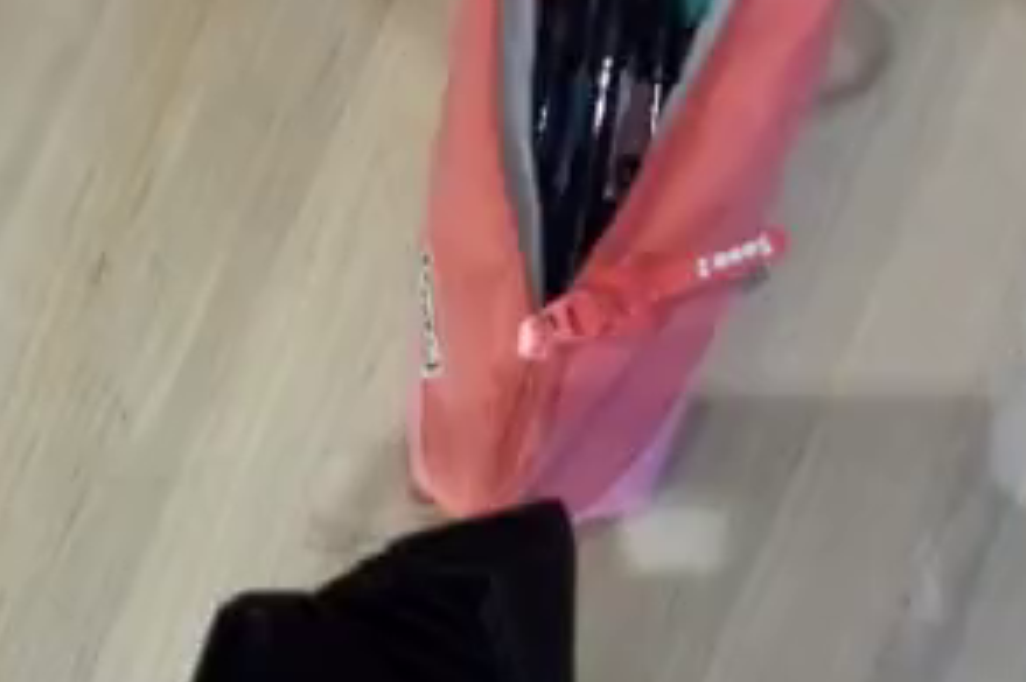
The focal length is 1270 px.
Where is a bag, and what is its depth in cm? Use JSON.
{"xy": [548, 410], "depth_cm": 33.1}
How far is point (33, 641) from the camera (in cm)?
42.1
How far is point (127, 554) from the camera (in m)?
0.420
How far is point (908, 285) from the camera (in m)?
0.403
